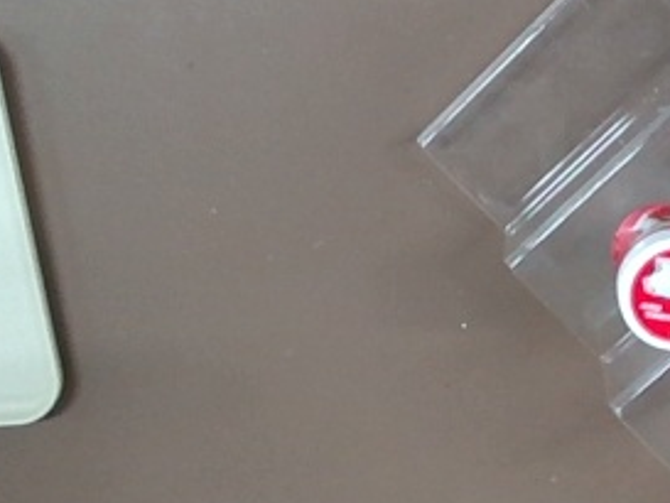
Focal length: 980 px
estimated 3D distance, the surface at <50, 469> to the surface at <494, 141>	37 cm
the surface at <273, 65> camera depth	59 cm
deeper of the surface at <469, 224> and the surface at <50, 469>	The surface at <50, 469>
the surface at <121, 352> observed depth	66 cm
